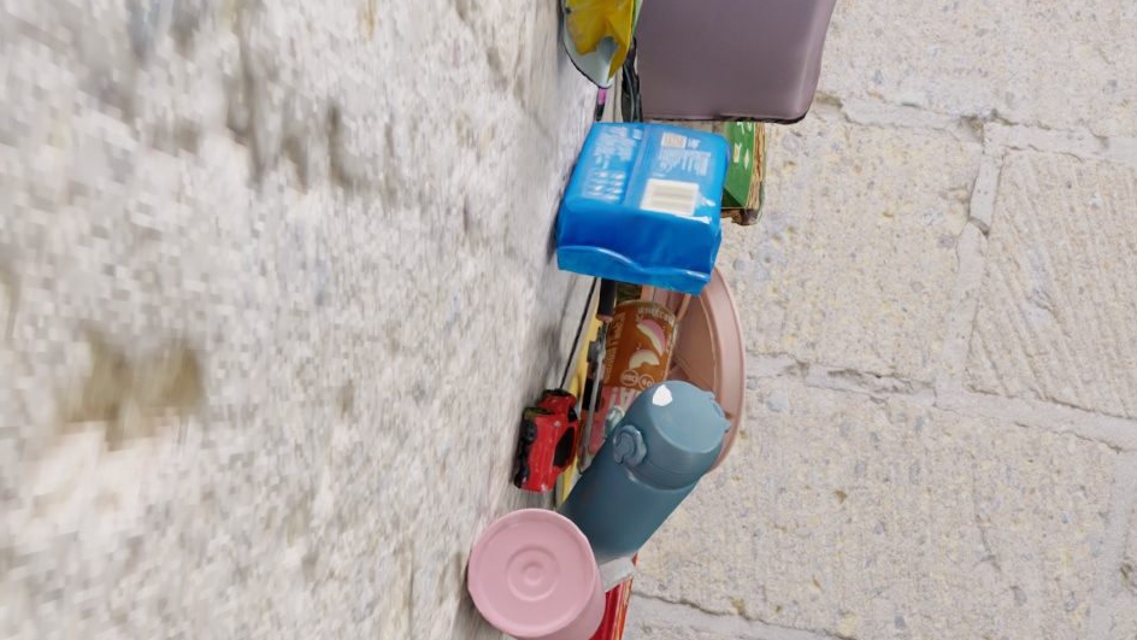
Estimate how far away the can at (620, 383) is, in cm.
88.9
